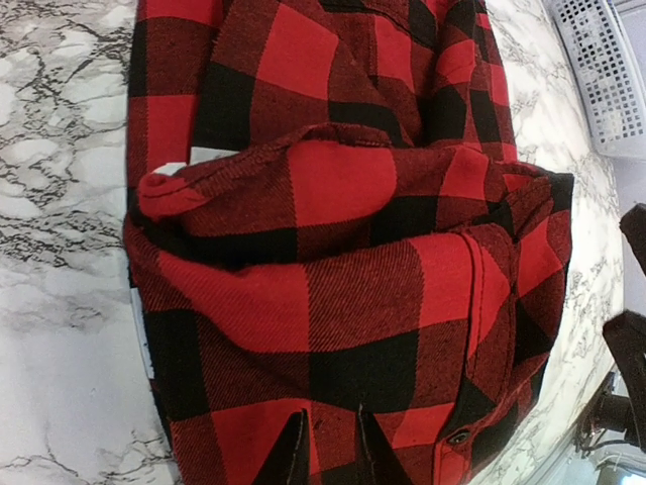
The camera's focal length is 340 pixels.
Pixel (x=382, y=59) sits 16.5 cm from the camera.
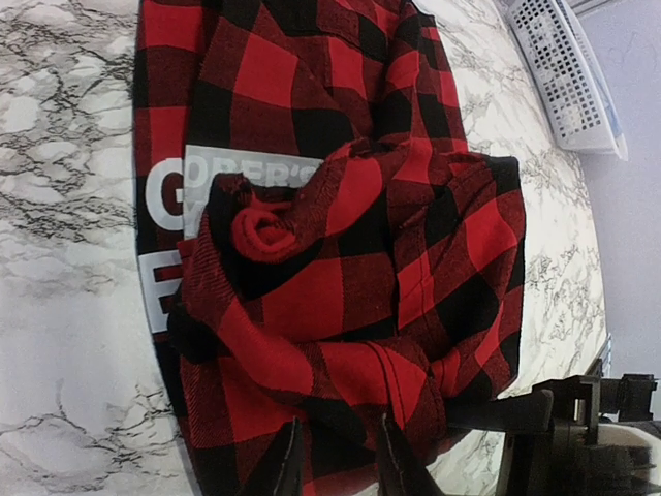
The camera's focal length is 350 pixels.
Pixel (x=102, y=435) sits 12.4 cm from the camera.
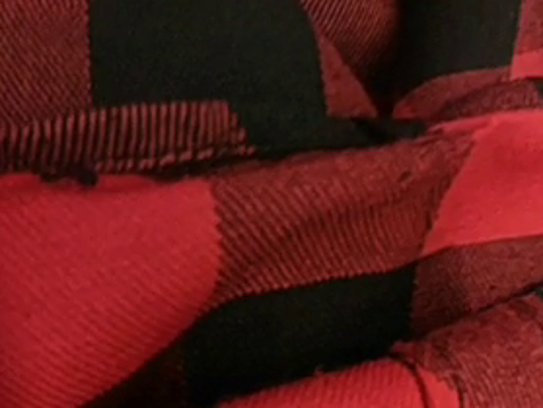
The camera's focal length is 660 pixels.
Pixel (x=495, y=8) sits 11.6 cm from the camera.
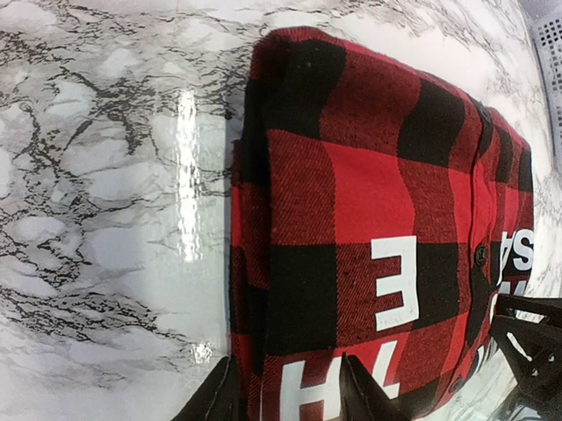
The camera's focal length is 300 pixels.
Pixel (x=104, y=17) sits 8.9 cm from the camera.
